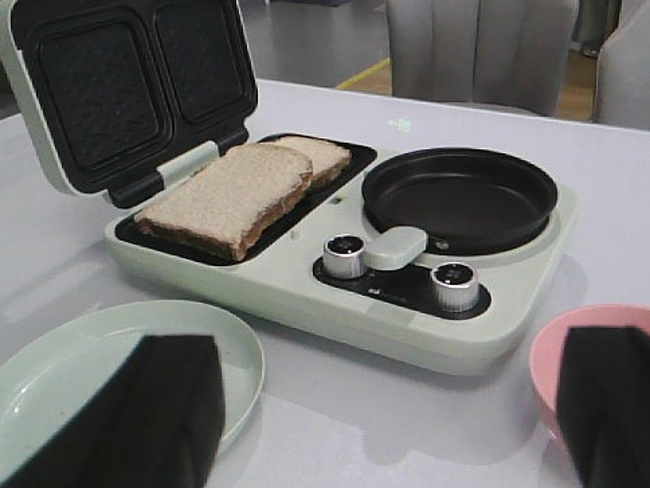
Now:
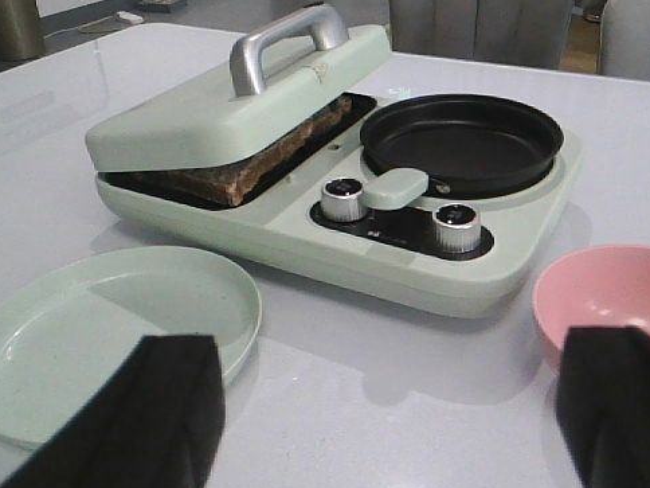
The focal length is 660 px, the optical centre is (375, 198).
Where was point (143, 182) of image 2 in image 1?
[148, 236]
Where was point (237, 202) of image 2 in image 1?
[240, 257]
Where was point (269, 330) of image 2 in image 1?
[272, 386]
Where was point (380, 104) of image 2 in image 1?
[381, 156]
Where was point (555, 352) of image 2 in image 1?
[550, 416]
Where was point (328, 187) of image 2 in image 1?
[330, 245]
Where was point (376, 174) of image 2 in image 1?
[377, 230]
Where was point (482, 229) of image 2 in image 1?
[480, 287]
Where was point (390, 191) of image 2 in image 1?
[390, 252]
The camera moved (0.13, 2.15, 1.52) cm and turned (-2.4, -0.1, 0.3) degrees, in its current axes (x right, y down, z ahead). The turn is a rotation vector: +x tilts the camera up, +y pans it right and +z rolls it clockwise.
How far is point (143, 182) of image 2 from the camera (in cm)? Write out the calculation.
In image 1: (148, 236)
Lens distortion: small
Corrected for the turn = (148, 236) rotated by (2.4, 0.1, -0.3) degrees = (150, 209)
Shift in y = 209 - 182 = 27 px
Pixels from centre = 209 - 198 = 11 px
Depth = (focal length × move down - pixels from centre × move ahead) / shift = (660 × 2.15 - 11 × 1.52) / 27 = (1419 - 16.72) / 27 = 1402.28 / 27 = 51.9 cm
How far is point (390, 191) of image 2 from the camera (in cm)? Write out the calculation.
In image 1: (390, 252)
Lens distortion: small
Corrected for the turn = (390, 252) rotated by (2.4, 0.1, -0.3) degrees = (391, 224)
Shift in y = 224 - 191 = 33 px
Pixels from centre = 224 - 198 = 26 px
Depth = (focal length × move down - pixels from centre × move ahead) / shift = (660 × 2.15 - 26 × 1.52) / 33 = (1419 - 39.52) / 33 = 1379.48 / 33 = 41.8 cm
